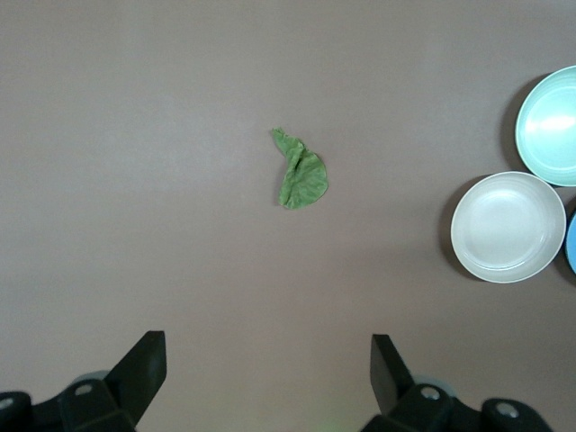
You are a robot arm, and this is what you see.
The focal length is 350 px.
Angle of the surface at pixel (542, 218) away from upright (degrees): 70 deg
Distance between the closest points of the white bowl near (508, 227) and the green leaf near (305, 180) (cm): 23.0 cm
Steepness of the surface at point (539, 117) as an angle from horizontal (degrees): 2 deg
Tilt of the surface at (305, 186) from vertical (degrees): 85 deg
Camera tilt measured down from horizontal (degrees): 82 deg
